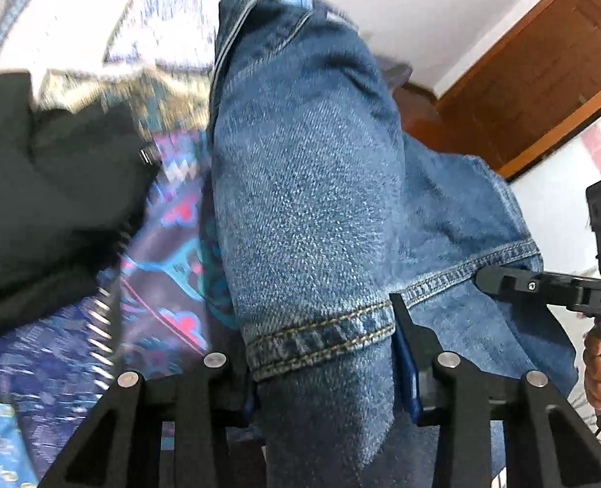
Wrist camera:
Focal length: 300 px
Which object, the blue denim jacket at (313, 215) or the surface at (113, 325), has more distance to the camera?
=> the surface at (113, 325)
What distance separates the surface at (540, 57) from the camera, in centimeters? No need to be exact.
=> The surface at (540, 57) sits about 111 cm away.
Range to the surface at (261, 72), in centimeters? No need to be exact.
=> The camera is 14 cm from the surface at (261, 72).
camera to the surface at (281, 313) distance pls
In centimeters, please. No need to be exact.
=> It's roughly 9 cm from the lens.
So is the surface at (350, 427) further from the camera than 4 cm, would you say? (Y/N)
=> Y
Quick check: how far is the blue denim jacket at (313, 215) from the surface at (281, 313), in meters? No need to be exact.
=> Around 0.04 m, point to point.
